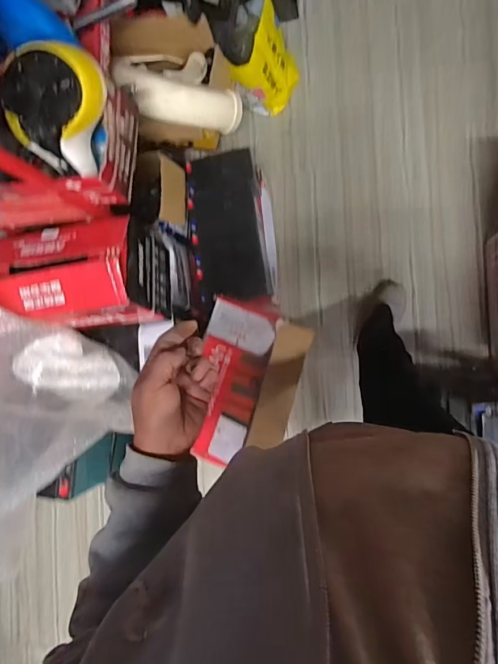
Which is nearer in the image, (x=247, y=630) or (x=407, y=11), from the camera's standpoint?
(x=247, y=630)

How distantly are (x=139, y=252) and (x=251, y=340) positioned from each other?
1.059 feet

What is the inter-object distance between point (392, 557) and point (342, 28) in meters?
1.616

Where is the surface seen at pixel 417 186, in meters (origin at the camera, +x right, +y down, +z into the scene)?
(0.518, -0.446, 1.316)

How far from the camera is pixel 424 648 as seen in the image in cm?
18.9

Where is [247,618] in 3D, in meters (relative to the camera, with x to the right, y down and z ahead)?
(-0.001, 0.148, 0.223)

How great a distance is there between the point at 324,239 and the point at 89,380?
2.692 ft

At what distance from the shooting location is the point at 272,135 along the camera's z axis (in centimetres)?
139.2

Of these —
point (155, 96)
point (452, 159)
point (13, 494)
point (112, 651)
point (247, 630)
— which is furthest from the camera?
point (452, 159)

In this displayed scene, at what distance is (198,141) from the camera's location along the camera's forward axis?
1.224m

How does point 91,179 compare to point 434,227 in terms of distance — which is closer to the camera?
point 91,179

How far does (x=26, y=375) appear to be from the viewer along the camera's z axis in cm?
90.2

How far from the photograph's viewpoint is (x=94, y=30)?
0.922 meters

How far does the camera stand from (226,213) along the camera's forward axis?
1.149m

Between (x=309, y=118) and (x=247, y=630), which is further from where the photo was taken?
(x=309, y=118)

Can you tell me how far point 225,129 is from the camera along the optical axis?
116.5 cm

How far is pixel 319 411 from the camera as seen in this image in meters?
1.353

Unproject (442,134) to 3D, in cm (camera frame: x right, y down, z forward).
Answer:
(59.5, -60.6, 131.2)

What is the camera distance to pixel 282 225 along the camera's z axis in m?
1.367

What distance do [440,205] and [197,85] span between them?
78.4 centimetres

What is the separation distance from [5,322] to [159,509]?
0.648 meters

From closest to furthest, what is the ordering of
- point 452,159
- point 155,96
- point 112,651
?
point 112,651, point 155,96, point 452,159

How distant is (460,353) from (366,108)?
2.690 feet
